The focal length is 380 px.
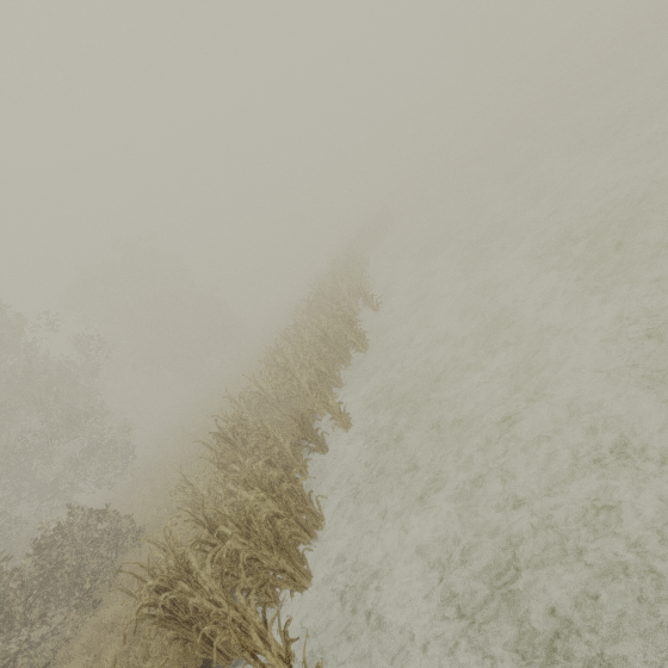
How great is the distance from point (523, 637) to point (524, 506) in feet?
4.56

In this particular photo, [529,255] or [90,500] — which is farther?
[90,500]

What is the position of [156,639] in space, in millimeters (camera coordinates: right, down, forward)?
(-3001, 5168, 6646)

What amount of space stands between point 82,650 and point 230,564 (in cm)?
664

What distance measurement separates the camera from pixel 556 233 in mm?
10053

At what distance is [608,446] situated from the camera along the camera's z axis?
4.56m

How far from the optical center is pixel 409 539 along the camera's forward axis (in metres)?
5.40

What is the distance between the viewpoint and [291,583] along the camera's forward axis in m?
5.48

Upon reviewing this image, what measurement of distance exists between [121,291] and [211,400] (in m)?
23.7

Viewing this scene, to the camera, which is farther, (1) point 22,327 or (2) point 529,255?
(1) point 22,327

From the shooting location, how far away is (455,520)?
5156mm

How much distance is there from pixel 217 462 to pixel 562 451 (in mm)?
7034

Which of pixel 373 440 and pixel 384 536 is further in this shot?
pixel 373 440

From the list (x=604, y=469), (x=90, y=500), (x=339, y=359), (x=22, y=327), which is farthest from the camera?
(x=90, y=500)

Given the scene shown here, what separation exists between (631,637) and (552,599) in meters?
0.64

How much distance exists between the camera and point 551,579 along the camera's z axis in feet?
12.7

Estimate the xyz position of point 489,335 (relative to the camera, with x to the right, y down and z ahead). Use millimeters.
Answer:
(3434, 25, 8439)

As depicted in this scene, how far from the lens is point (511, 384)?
6.66 metres

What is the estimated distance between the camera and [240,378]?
2626cm

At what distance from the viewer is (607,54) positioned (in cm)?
2534

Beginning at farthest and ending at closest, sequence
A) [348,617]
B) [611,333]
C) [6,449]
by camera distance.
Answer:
[6,449]
[611,333]
[348,617]
